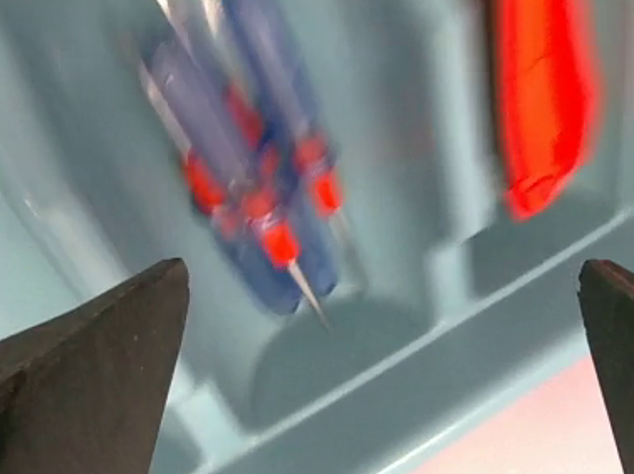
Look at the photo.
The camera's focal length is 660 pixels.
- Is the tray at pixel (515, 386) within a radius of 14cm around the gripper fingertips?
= No.
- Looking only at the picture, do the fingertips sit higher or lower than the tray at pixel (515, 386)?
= Higher.
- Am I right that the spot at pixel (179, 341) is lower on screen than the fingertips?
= Yes.
